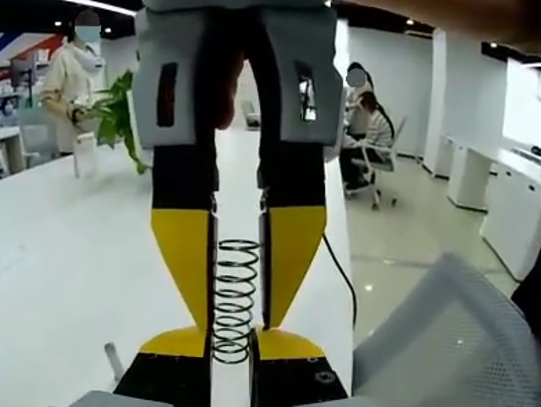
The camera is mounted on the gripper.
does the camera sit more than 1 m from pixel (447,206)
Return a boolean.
true
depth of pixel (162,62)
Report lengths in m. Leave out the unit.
0.09
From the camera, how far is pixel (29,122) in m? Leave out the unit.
1.70
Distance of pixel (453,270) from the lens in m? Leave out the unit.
0.25
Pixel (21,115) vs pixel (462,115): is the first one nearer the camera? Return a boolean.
true
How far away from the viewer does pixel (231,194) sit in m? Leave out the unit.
0.79
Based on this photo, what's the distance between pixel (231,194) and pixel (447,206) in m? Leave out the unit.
3.22
